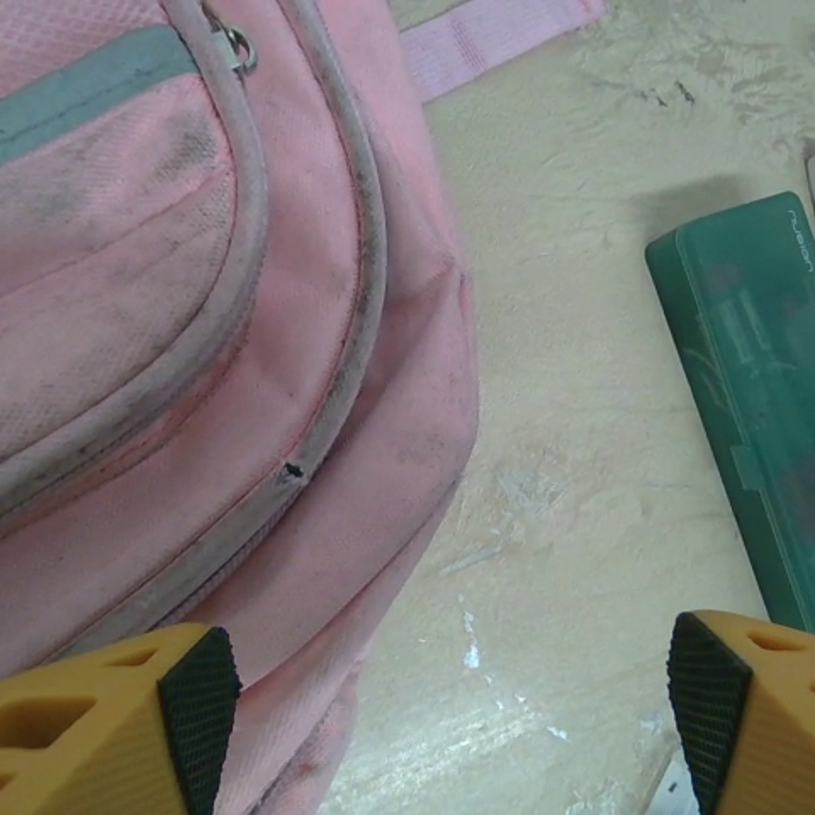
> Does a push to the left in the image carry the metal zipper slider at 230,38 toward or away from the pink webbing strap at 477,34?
away from
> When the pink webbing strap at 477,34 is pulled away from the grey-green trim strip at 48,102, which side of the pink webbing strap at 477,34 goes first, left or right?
right
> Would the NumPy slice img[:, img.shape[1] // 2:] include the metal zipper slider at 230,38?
no
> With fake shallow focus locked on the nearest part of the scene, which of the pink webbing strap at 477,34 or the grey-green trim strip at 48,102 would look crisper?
the grey-green trim strip
